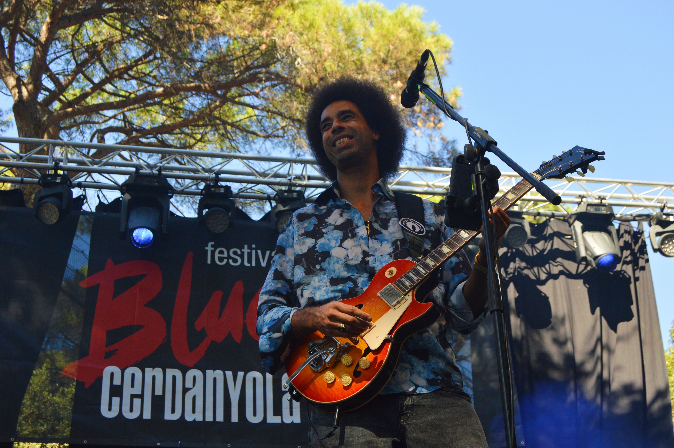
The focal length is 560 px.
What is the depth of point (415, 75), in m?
2.332
